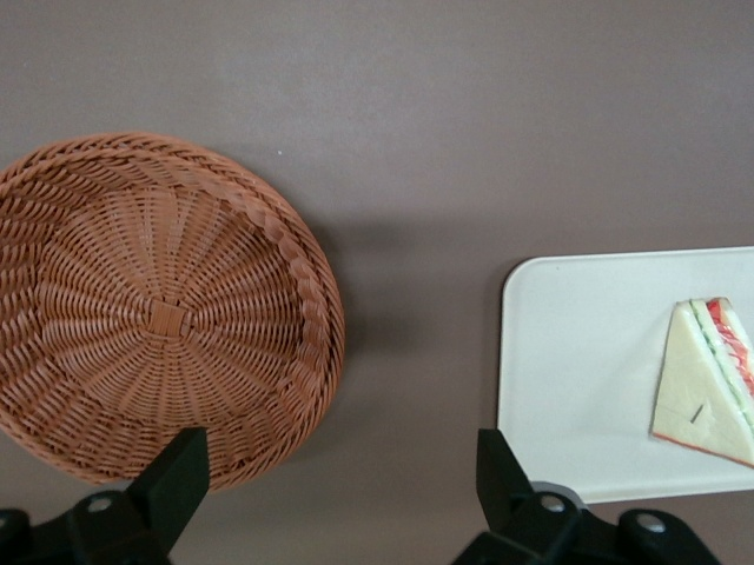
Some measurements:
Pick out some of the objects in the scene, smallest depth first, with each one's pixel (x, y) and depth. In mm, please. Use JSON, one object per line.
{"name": "brown wicker basket", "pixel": [152, 286], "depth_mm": 376}
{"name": "sandwich", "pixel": [705, 403], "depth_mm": 395}
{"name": "white tray", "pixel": [582, 344], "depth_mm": 431}

